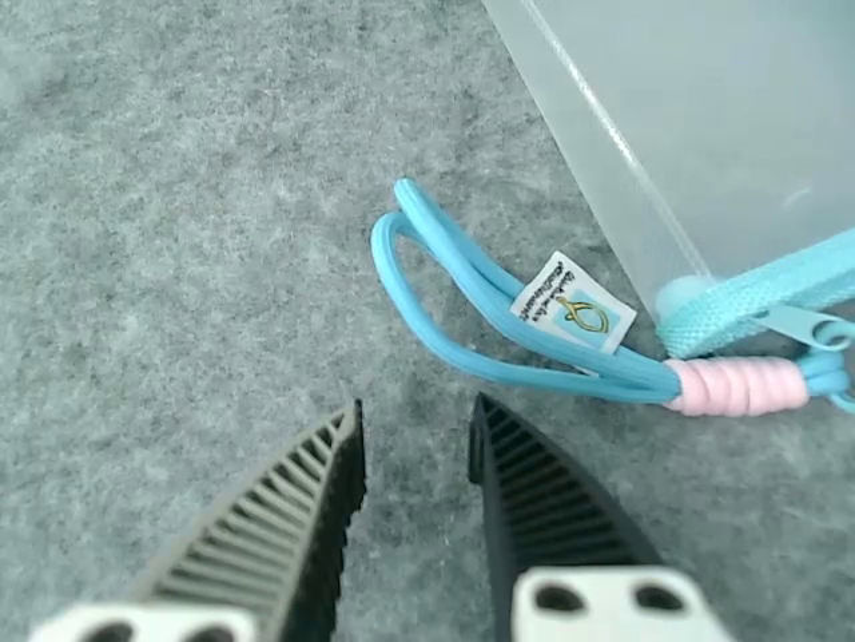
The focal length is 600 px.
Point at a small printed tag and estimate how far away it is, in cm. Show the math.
Pixel: (565, 304)
Endpoints: (534, 280), (618, 345)
Size in pixels = sqrt((618 - 534)**2 + (345 - 280)**2) = 106 px
True size ~ 2.9 cm
Distance = focal length * true size / size in pixels = 600 * 2.9 / 106 = 16.4 cm
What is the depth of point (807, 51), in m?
0.196
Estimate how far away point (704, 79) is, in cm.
19.6
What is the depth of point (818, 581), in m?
0.141
